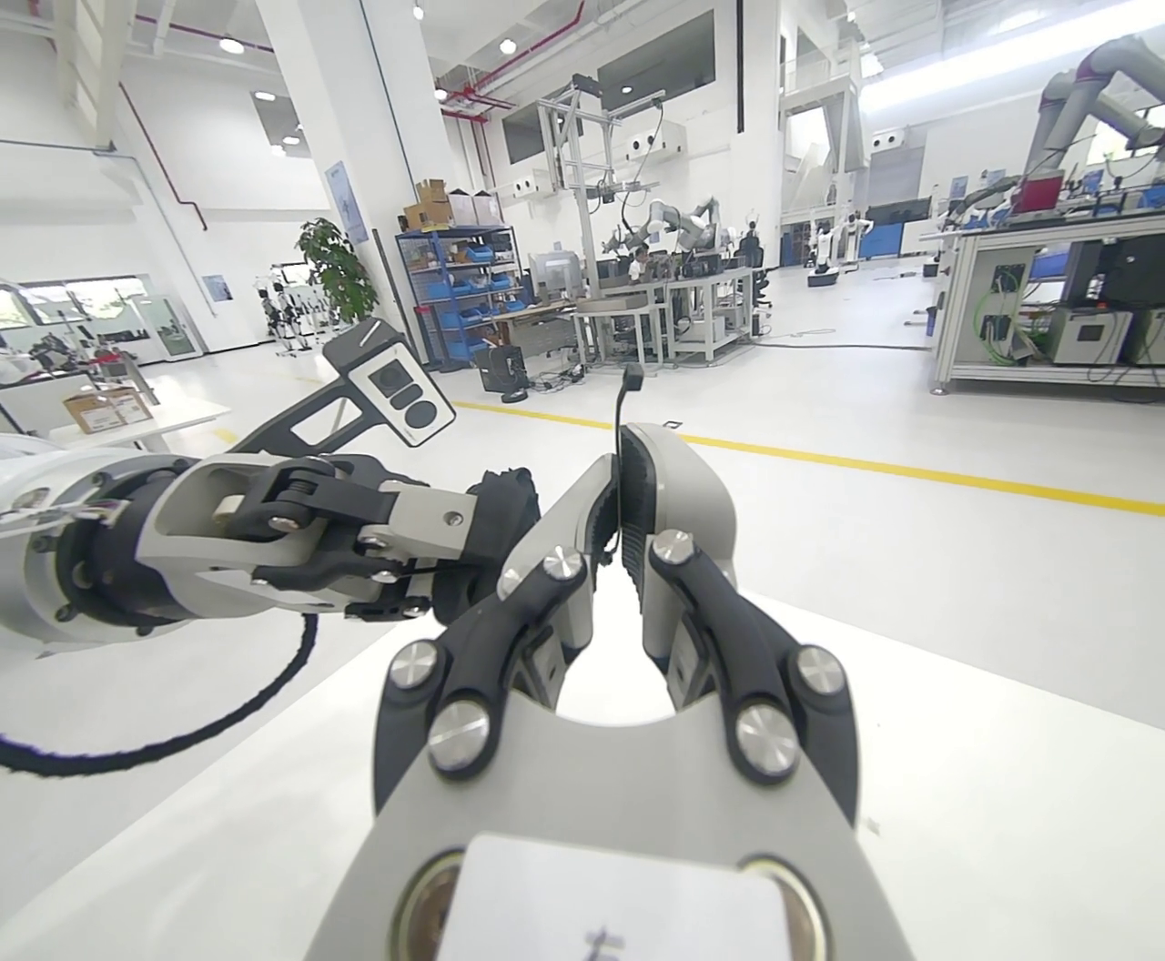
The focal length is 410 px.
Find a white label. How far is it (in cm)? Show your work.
Location: (523, 899)
Edges: (454, 897), (781, 897)
Size in the image = 781 - 454 = 327 px
Physical size ≈ 3.6 cm
Distance from the camera = focal length * physical size / size in the image = 410 * 3.6 / 327 = 4.5 cm
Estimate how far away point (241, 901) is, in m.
0.29
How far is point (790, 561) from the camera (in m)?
1.47
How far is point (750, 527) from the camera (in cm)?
167.9
